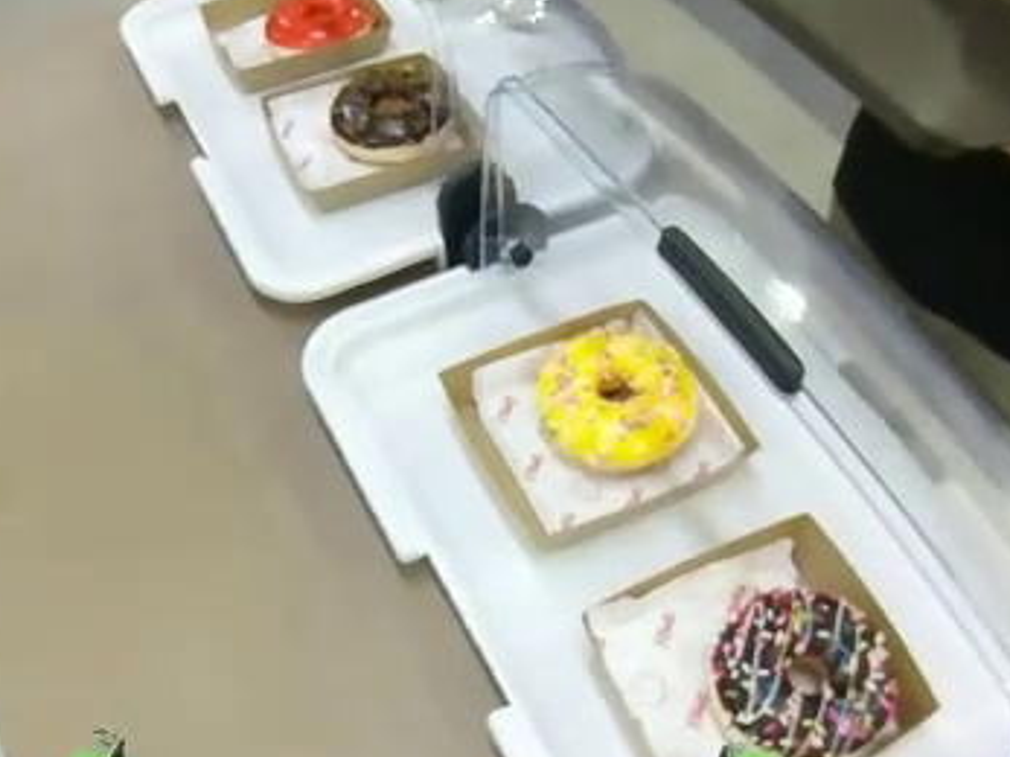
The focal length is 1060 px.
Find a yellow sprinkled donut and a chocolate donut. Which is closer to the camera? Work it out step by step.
Yellow sprinkled donut: pixel (615, 391), depth ≈ 61.8 cm
Chocolate donut: pixel (810, 697), depth ≈ 47.3 cm
Comparison: 47.3 < 61.8
Closer: chocolate donut
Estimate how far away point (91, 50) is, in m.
0.918
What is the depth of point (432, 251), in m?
0.689
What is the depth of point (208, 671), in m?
0.560
